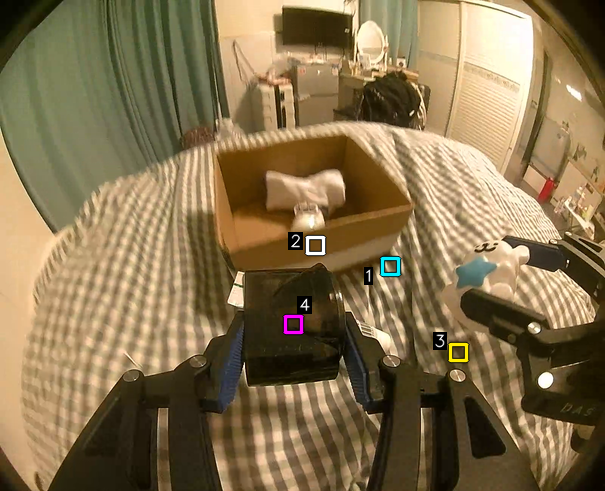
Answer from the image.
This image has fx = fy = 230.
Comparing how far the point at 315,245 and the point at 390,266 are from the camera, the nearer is the point at 315,245.
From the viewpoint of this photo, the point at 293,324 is 10.6 cm away.
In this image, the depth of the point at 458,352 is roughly 17.6 cm.
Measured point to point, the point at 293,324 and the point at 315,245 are 13.4 cm apart.
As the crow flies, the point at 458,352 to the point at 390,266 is 16.6 cm.
